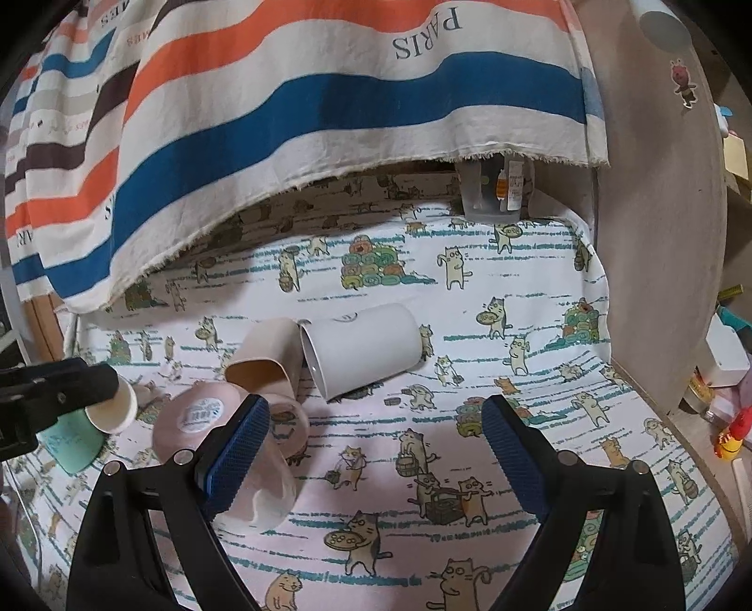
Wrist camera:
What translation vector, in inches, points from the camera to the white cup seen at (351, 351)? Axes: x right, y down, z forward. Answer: (-0.9, 1.3, 10.5)
